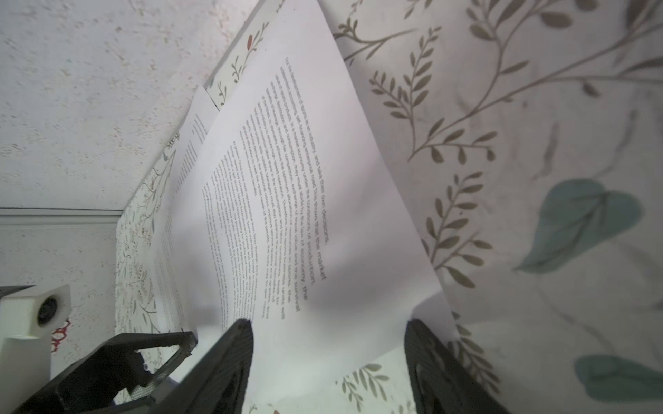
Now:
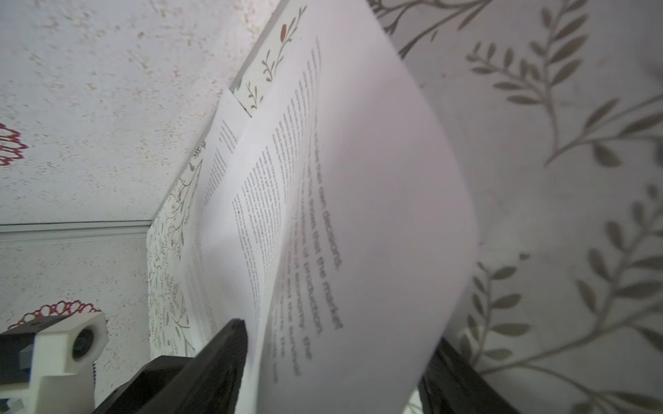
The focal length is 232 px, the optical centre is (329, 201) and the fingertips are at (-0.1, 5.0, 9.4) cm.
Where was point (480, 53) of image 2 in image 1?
[377, 79]
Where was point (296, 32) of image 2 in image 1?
[261, 43]
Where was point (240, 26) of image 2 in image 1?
[215, 30]
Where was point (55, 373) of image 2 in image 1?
[19, 335]
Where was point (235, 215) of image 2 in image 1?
[204, 202]
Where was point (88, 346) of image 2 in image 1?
[51, 314]
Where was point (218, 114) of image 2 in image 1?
[192, 108]
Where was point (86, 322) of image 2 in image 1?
[53, 290]
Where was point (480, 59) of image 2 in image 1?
[377, 83]
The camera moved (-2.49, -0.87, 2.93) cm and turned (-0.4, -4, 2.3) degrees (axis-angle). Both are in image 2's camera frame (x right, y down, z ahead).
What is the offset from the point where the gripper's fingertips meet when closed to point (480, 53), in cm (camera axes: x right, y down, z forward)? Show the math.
In image 1: (377, 79)
Lens distortion: small
Corrected for the turn = (377, 79) rotated by (0.4, 4, -2.3) degrees = (389, 73)
Shift in x = 389 - 480 = -91 px
Pixels from centre = 389 - 329 = 60 px
Depth = (focal length * move right - pixels from centre * move ahead) / shift = (232 * (-2.49) - 60 * 2.93) / (-91) = (-577.68 - 175.8) / (-91) = -753.48 / (-91) = 8.3 cm
Right of the camera: about 5.4 cm
Down from the camera: about -5.0 cm
From the fingertips = (right, down, depth) - fingertips = (5.4, -5.0, 8.3) - (-0.1, 5.0, 9.4) = (5.5, -10.0, -1.1) cm
Between the fingers? no
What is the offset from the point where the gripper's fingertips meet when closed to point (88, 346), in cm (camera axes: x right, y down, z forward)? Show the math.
In image 1: (51, 314)
Lens distortion: small
Corrected for the turn = (51, 314) rotated by (0.4, 4, -2.3) degrees = (92, 314)
Shift in y = 314 - 346 = -32 px
Pixels from centre = 314 - 201 = 113 px
Depth = (focal length * move down - pixels from centre * move ahead) / shift = (232 * (-0.87) - 113 * 2.93) / (-32) = (-201.84 - 331.09) / (-32) = -532.93 / (-32) = 16.7 cm
Right of the camera: about -17.4 cm
Down from the camera: about 9.8 cm
From the fingertips = (right, down, depth) - fingertips = (-17.4, 9.8, 16.7) - (-0.1, 5.0, 9.4) = (-17.3, 4.8, 7.3) cm
Between the fingers? no
